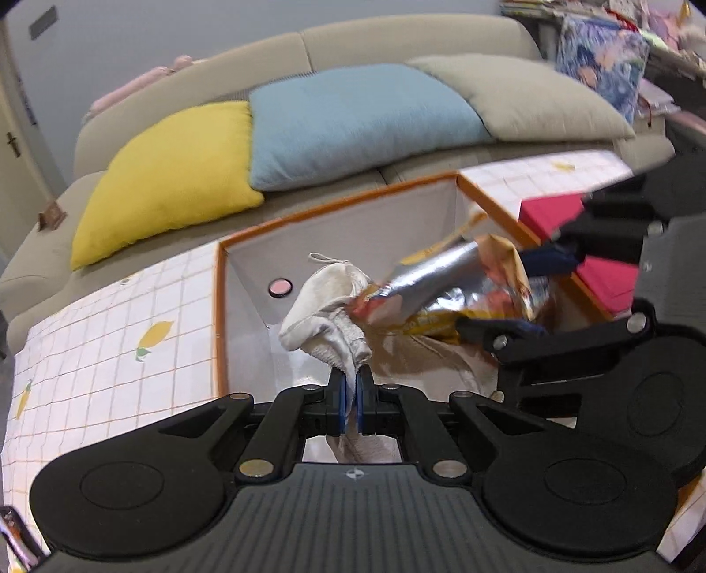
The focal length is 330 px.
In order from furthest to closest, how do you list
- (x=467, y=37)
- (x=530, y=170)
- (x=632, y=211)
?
(x=467, y=37) > (x=530, y=170) > (x=632, y=211)

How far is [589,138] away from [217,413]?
793 millimetres

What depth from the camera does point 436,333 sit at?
0.173 meters

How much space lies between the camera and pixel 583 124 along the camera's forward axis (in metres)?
0.489

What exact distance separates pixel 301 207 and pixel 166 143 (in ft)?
1.132

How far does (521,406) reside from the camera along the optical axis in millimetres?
100

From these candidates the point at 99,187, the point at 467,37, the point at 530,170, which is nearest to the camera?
the point at 530,170

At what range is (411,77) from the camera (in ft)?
1.913

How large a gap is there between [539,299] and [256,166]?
45.8cm

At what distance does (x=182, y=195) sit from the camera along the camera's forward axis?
46.1 centimetres

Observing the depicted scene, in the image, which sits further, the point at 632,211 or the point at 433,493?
the point at 632,211

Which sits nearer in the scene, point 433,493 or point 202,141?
point 433,493

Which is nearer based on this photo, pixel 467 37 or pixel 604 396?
pixel 604 396

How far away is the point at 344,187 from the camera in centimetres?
52.9

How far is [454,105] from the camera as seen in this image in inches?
20.05

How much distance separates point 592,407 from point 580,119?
0.692 m

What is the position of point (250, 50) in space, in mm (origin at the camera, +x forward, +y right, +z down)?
(878, -369, -859)

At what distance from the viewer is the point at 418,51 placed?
3.123 feet

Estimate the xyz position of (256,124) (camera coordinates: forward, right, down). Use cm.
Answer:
(52.9, -18.2, -31.3)

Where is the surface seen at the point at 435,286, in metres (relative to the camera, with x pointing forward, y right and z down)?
(0.162, 0.040, -0.004)

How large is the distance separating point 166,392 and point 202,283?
6.19 inches

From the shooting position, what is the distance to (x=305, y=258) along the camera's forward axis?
0.934ft

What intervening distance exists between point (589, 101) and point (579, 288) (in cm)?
65.8
